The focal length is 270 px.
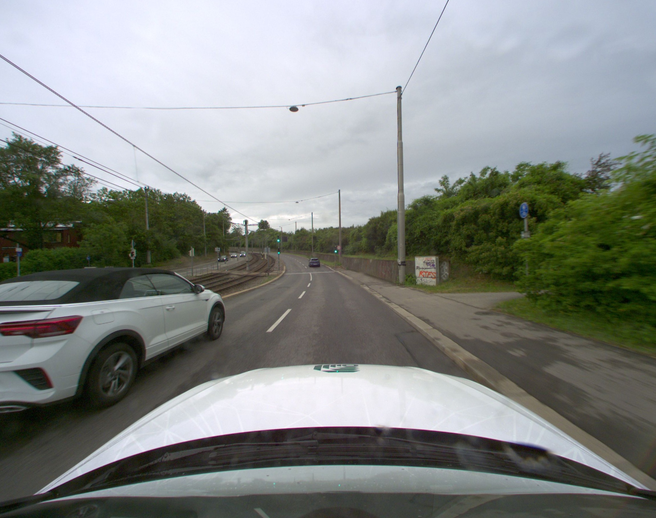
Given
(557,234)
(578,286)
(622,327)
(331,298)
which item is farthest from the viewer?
(331,298)

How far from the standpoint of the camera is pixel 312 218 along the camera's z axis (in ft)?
237

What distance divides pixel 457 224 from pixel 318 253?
50.8m

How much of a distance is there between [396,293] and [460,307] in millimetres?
3947

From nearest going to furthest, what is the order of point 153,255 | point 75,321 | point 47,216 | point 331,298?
point 75,321 → point 331,298 → point 47,216 → point 153,255

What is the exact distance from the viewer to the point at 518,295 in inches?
310

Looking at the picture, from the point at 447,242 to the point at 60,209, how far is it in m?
44.9

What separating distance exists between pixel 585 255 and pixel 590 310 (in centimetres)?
196

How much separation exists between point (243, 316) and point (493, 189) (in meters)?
15.9

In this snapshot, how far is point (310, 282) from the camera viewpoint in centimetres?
2125

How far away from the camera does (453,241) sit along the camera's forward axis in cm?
1502

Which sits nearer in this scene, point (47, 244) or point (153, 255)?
point (47, 244)

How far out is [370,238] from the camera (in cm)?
2705

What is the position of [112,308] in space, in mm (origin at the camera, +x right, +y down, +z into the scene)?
(-2447, 561, 3142)

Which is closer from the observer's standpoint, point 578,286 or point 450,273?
point 578,286

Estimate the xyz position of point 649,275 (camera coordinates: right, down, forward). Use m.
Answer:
(4.94, 0.25, 4.09)

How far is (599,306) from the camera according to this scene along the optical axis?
197 inches

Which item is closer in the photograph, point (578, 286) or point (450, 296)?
point (578, 286)

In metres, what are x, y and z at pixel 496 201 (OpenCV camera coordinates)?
(7.28, -2.46, 11.68)

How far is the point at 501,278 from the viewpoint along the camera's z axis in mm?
12556

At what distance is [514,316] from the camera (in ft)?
19.4

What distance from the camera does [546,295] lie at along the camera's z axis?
6.38 meters

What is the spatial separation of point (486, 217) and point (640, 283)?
28.9ft
